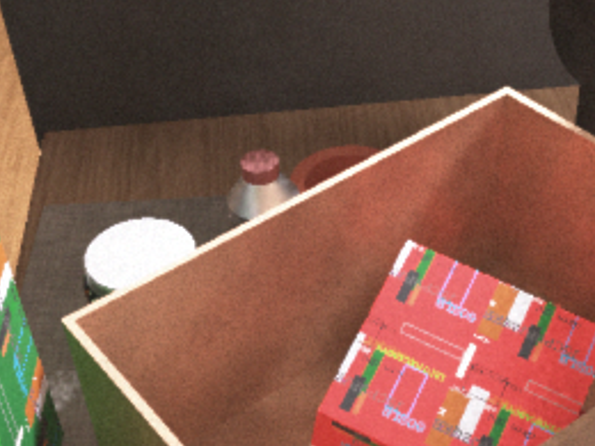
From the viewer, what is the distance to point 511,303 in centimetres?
71.9

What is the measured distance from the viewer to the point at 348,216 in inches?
31.24

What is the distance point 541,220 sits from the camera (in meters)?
0.868

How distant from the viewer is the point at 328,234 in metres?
0.790

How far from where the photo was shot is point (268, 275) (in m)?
0.772

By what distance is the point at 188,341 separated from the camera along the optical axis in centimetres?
75.5

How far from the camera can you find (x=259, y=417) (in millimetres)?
826
